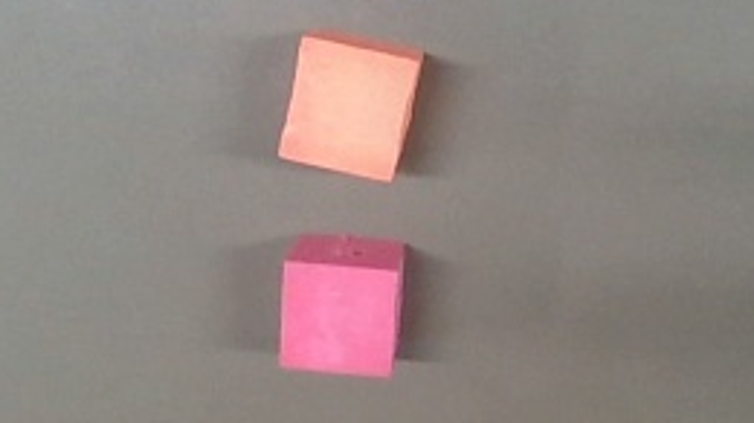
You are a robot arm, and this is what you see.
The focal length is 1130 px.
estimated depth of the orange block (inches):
22
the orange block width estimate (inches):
2
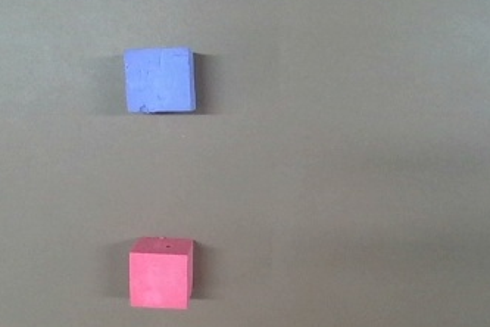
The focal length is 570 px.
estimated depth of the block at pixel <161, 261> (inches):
23
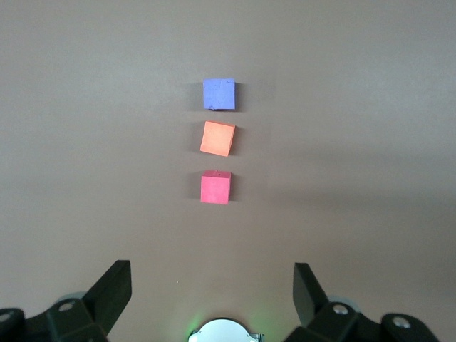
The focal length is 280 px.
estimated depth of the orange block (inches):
23
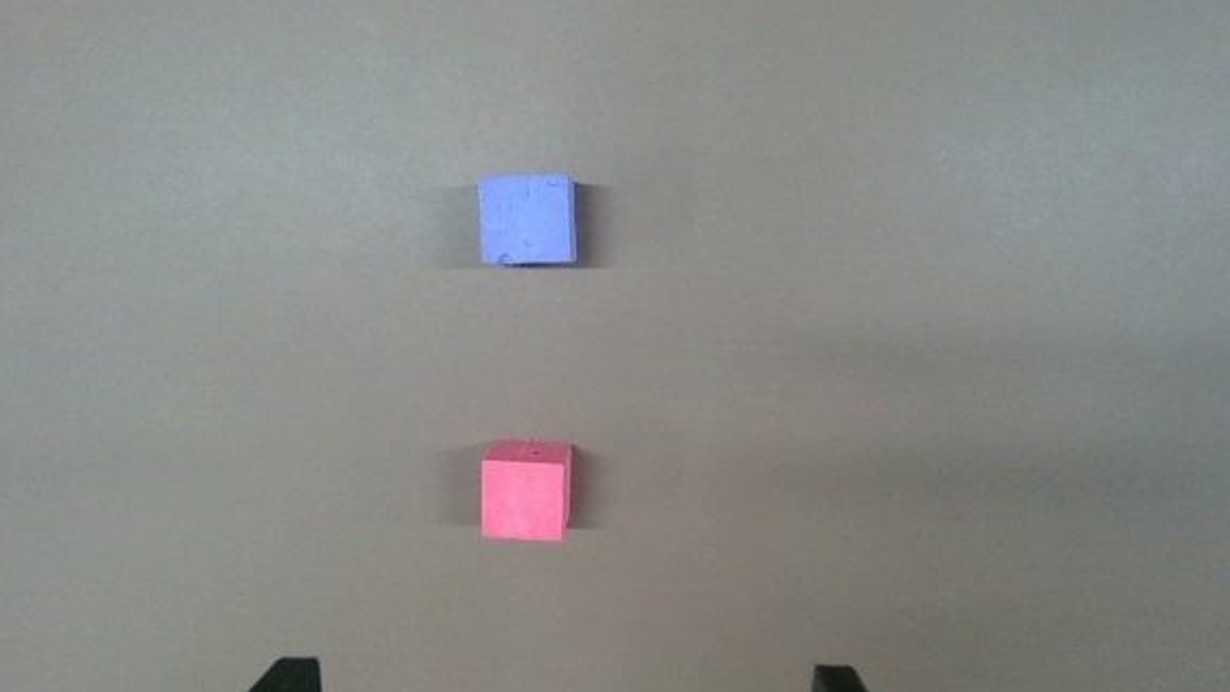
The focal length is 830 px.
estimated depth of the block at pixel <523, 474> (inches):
24
